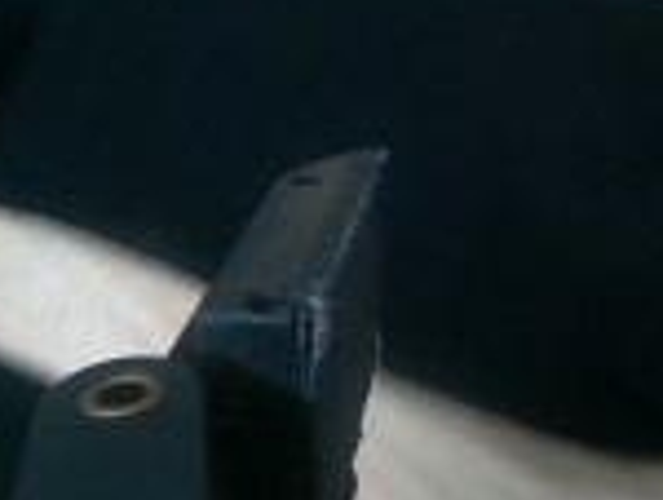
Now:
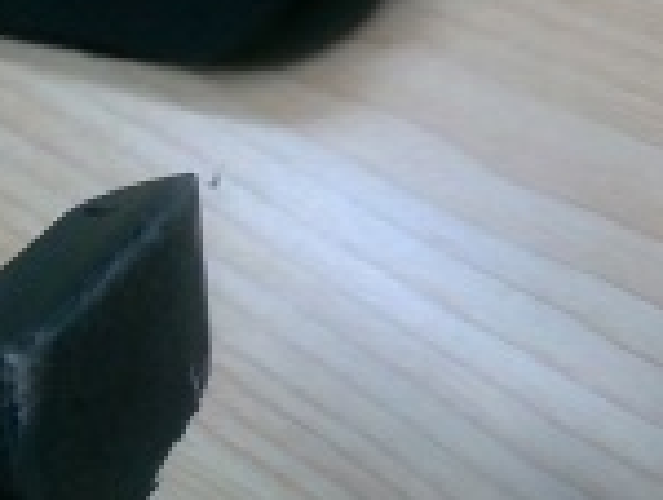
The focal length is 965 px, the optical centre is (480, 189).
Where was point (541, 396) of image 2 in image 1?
out of view
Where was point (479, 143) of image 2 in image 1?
out of view
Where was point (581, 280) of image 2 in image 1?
out of view
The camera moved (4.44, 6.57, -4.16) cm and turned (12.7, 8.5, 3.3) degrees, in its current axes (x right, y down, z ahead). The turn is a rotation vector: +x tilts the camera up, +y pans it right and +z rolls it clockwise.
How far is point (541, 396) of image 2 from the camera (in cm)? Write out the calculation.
Same point in image 1: out of view, so can't triangulate
Depth ~ 15.2 cm
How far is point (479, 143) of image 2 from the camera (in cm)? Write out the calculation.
Same point in image 1: out of view, so can't triangulate
Depth ~ 18.3 cm
